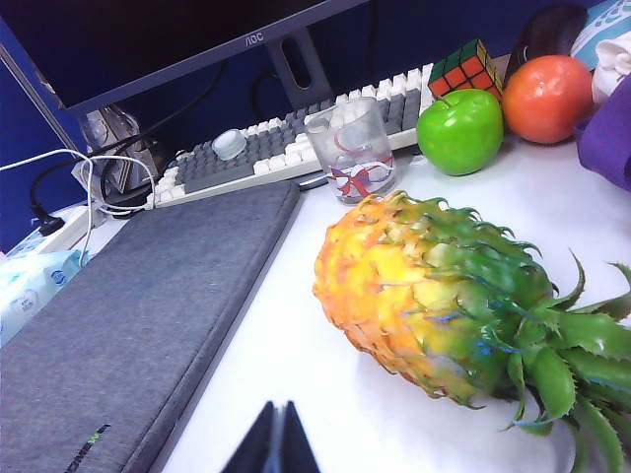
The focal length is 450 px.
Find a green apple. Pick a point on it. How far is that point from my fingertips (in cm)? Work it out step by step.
Where the fingertips would meet: pixel (279, 409), depth ≈ 9.6 cm
Green apple: pixel (460, 131), depth ≈ 40.5 cm
Ahead = object depth - fingertip depth = 40.5 - 9.6 = 30.9 cm
Right of the fingertips ≈ 13.5 cm
Down from the fingertips ≈ -13.0 cm
Total distance = √(ahead² + right² + down²) = √(30.9² + 13.5² + (-13.0)²) = 36.1 cm
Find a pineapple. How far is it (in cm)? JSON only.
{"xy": [424, 297], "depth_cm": 20.5}
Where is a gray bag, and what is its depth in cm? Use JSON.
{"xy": [129, 315], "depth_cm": 42.4}
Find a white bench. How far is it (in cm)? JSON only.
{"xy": [297, 395], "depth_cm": 29.9}
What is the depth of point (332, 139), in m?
0.434
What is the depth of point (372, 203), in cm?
26.1
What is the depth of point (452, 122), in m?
0.407
